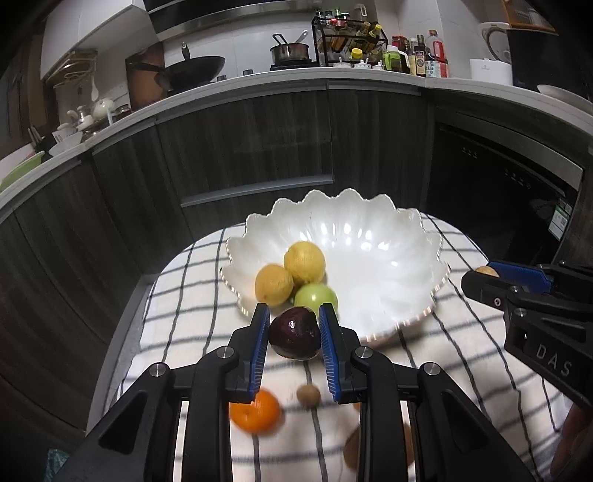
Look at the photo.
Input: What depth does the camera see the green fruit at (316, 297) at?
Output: Around 9.2 in.
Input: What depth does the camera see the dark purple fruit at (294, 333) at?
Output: Around 4.1 in.
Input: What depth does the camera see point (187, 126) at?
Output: Around 24.6 in.
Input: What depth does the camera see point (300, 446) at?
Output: Around 6.0 in.
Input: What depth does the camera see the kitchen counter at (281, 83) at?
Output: Around 22.6 in.
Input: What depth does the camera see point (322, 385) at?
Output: Around 8.0 in.
